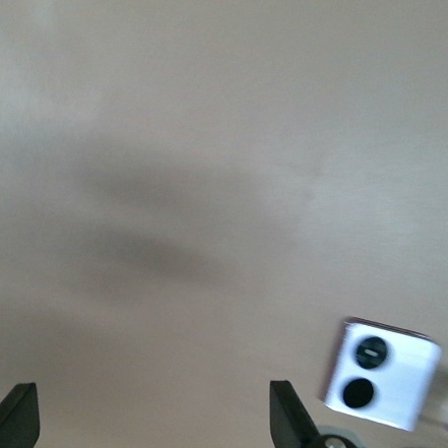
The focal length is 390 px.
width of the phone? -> About 8 centimetres
